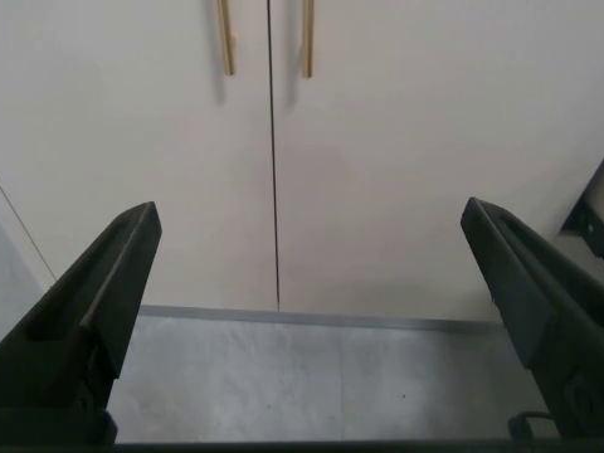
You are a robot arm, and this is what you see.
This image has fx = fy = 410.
Q1. Find the depth of pixel column 278, row 229. (Unit: inches) Leave out the unit.
A1. 24.0

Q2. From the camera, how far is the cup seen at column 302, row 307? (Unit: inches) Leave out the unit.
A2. No cup in view

Q3. Camera-to-pixel column 171, row 42 range? (Unit: inches) Leave out the unit.
A3. 16.6

Q4. Work out how far the cabinet doors seen at column 273, row 150 is from the camera's viewpoint. (Unit: inches) Leave out the unit.
A4. 20.3

